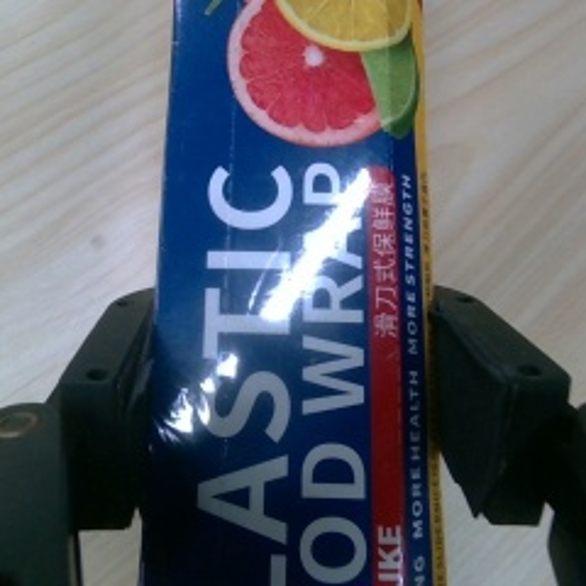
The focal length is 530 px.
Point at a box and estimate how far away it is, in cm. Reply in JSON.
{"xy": [291, 499], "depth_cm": 7.6}
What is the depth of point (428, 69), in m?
0.161
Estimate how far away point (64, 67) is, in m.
0.145
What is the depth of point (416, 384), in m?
0.082
